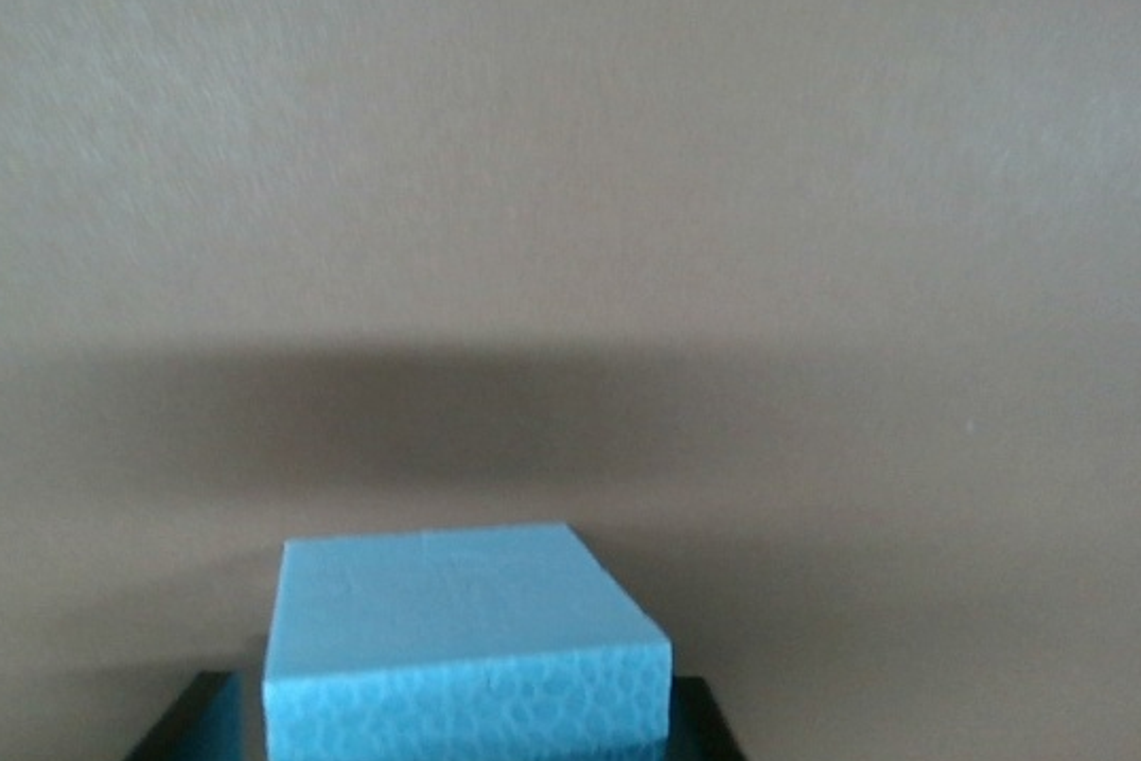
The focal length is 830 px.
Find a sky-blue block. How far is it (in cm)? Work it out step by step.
Position in the image: (467, 683)
Edge pixels: (266, 706), (666, 706)
Apparent size = 666 - 266 = 400 px
Real size ≈ 6.1 cm
Depth = focal length * real size / apparent size = 830 * 6.1 / 400 = 12.7 cm
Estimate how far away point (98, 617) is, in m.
0.162
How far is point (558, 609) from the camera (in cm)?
14.0
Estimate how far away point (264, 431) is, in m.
0.163
